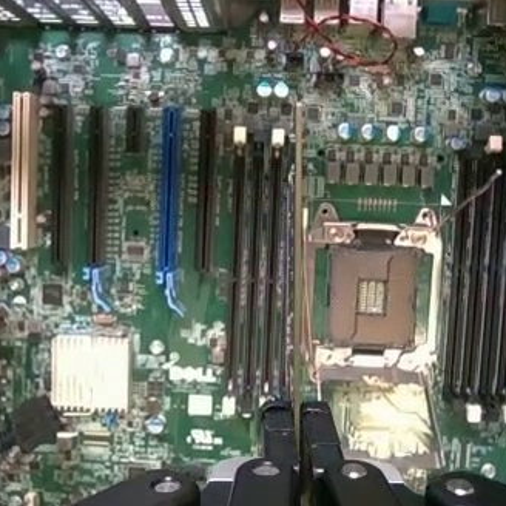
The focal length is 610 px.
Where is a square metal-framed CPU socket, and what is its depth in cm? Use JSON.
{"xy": [375, 298], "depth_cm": 34.4}
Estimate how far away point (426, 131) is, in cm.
33.0
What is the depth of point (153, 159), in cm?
34.3
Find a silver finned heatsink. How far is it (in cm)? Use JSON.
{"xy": [90, 372], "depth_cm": 34.2}
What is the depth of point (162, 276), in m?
0.335
